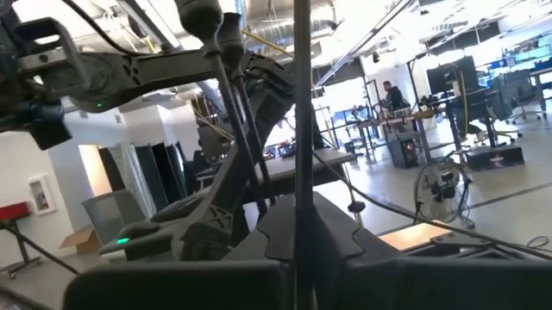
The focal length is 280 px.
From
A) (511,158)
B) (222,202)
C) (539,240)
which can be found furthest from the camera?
(511,158)

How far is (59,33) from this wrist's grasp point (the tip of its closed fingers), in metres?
0.27

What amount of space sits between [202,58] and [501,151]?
4.11 metres

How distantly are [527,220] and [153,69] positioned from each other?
106.76 inches

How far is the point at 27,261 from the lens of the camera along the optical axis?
4.49 meters

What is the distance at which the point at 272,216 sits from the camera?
8.0 cm

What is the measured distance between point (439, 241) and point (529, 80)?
524.7cm

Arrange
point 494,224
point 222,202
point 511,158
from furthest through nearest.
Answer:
1. point 511,158
2. point 494,224
3. point 222,202

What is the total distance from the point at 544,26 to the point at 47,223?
851.8cm

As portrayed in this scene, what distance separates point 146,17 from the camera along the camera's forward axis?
7.791ft

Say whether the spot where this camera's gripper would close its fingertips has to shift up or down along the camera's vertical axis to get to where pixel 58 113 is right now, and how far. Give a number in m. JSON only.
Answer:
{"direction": "up", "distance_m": 0.062}

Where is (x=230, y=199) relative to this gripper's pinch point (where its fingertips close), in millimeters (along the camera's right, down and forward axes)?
(-70, 40, 276)

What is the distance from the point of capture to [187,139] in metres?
5.25

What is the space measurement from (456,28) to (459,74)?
1.63m

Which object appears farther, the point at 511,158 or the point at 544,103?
the point at 544,103

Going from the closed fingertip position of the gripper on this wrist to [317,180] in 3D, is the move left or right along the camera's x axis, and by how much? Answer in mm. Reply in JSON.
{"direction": "right", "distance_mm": 110}

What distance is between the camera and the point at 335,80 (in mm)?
5104

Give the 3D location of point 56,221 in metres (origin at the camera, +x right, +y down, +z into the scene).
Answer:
(-3.635, 1.090, 4.618)

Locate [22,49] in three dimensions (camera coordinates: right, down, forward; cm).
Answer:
(-20.0, -8.6, 22.1)

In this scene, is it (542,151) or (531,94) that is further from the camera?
(531,94)

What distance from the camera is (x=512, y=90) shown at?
398.3 cm

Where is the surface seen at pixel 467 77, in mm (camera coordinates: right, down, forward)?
(2570, -1048, 3667)

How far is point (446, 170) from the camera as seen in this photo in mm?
2257

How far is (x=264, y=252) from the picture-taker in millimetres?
60

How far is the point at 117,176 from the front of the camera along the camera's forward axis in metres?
4.71

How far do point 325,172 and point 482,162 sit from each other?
3.60 m

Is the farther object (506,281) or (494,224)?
(494,224)
